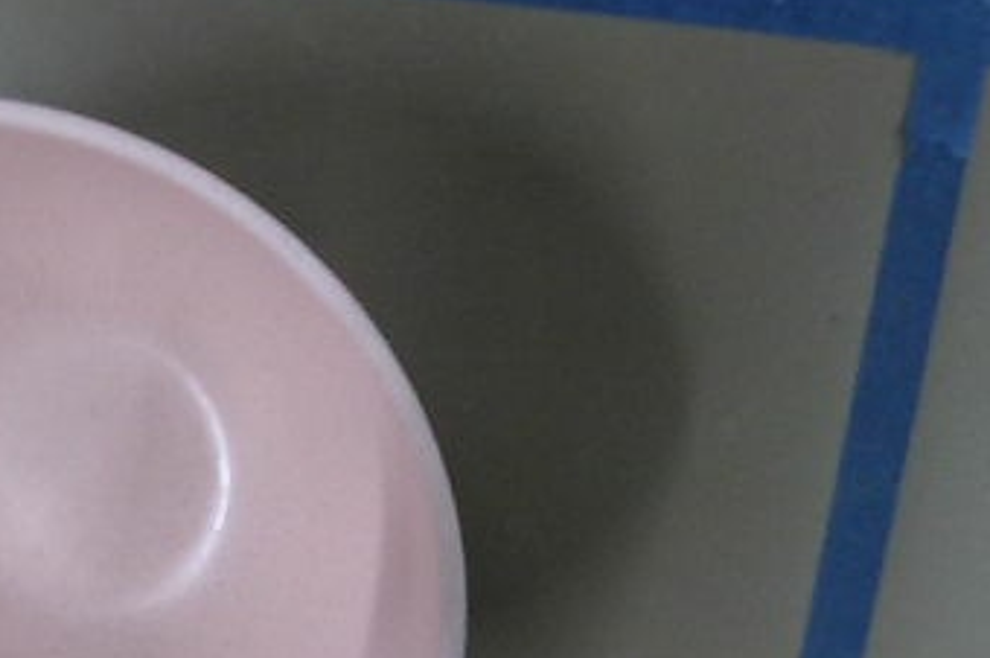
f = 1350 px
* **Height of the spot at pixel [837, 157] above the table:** 0.0cm
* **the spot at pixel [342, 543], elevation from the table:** 2.0cm
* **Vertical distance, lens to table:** 20.6cm
